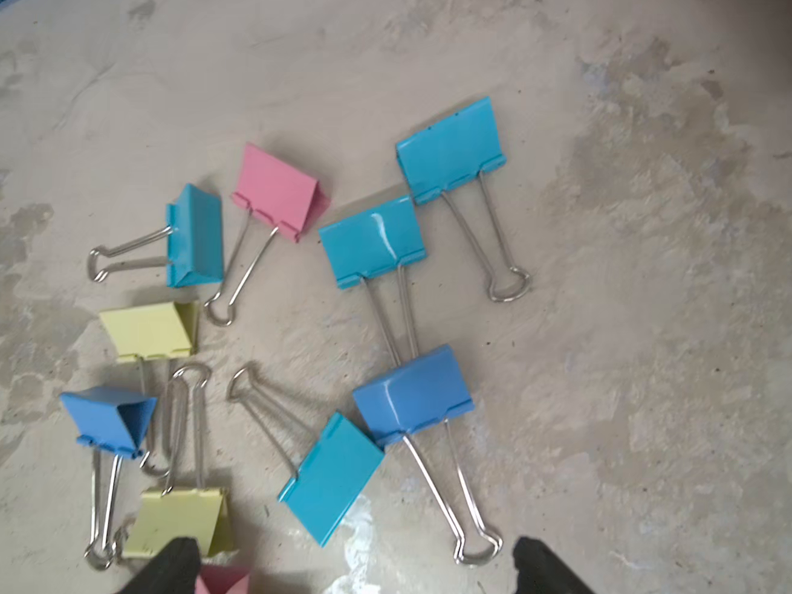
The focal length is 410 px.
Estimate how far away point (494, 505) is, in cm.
20.2
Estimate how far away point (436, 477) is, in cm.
21.0
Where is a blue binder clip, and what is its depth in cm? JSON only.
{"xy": [327, 482], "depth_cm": 20.1}
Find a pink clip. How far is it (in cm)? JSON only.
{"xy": [279, 193], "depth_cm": 23.3}
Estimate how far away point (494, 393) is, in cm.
21.0
